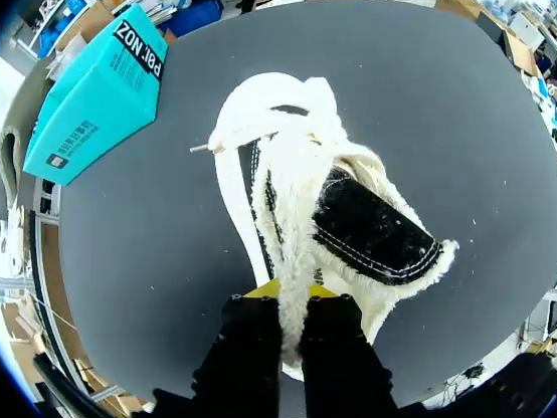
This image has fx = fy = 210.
How far does the spot at pixel [396, 153] lie from the point of view of this shot (millimetres)? No need to be exact.
=> Around 201mm.
From the camera, how far is the dark table near [452, 95] (millimetres)? No need to be exact.
=> Around 194mm.
Tell me the distance between the spot at pixel [207, 265] and the dark table near [452, 95]. Use millimetres. No need to be exact.
=> Around 398mm.
Tell me the distance between the camera and the spot at pixel [308, 24]. Use millimetres. No need to be exact.
=> Around 254mm.
how much deeper in the frame is the spot at pixel [172, 208] than the spot at pixel [417, 171]
Use millimetres. No need to be exact.
=> Around 47mm.
Estimate, in the real 3D scene, the distance from the spot at pixel [129, 112] to the spot at pixel [308, 24]. Use millimetres. No need to be exact.
=> Around 318mm.
In three-dimensional space, how far apart are the spot at pixel [396, 153] and the spot at pixel [172, 208] (millimetres)? No need to be exact.
=> Around 270mm.
